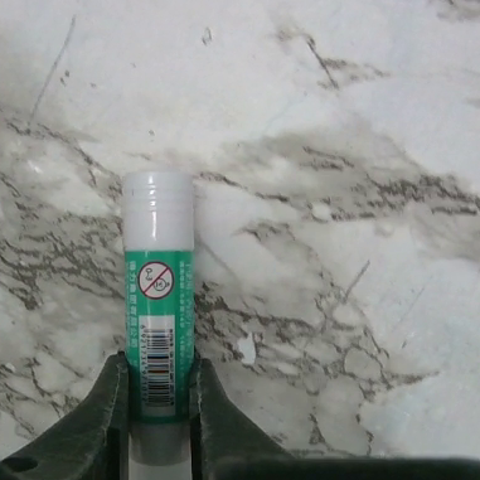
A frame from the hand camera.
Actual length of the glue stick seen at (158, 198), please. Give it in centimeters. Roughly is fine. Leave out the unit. 8
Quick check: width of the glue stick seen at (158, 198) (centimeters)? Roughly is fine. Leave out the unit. 2
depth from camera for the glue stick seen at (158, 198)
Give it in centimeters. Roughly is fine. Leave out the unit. 13
